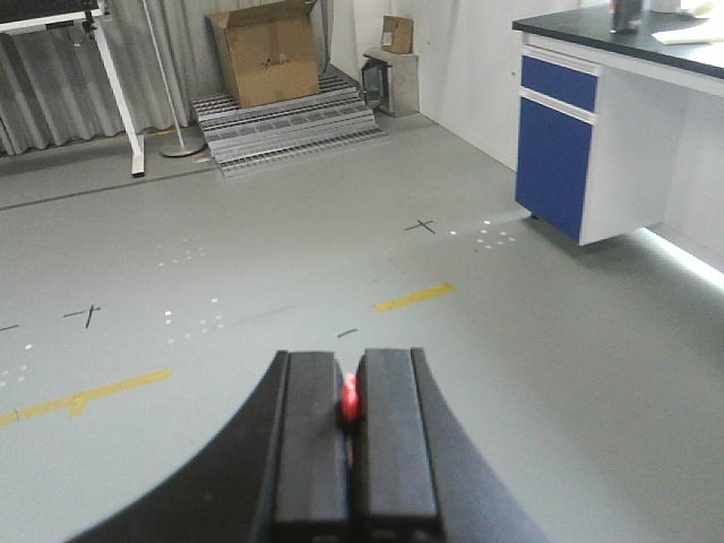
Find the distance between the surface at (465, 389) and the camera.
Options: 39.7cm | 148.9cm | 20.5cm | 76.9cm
148.9cm
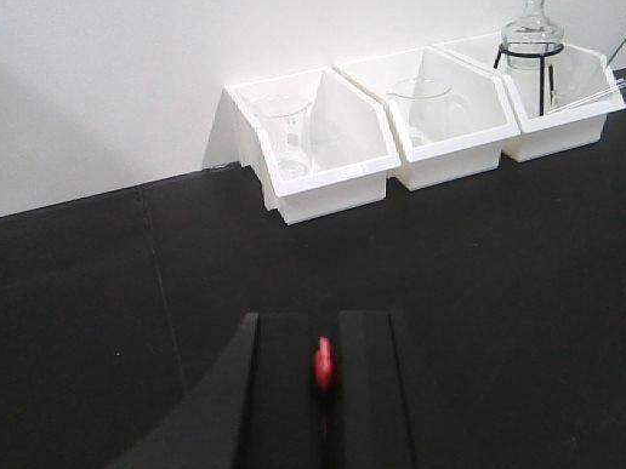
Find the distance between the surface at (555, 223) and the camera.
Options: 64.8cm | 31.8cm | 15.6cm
64.8cm
